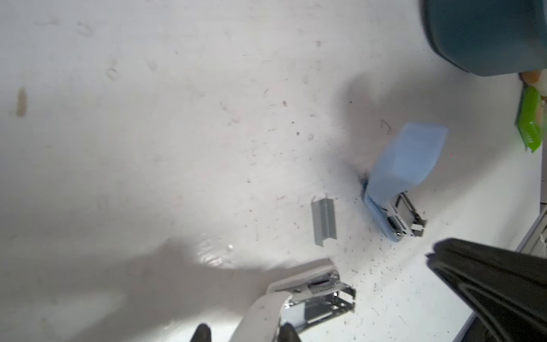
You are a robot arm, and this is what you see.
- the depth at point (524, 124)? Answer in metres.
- Approx. 0.403 m
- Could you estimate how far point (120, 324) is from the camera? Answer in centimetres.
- Approx. 9.1 cm
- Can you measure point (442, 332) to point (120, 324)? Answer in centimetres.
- Approx. 32.0 cm
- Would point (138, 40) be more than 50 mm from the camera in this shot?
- Yep
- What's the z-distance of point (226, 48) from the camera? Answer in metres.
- Approx. 0.114 m
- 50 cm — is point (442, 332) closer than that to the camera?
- Yep
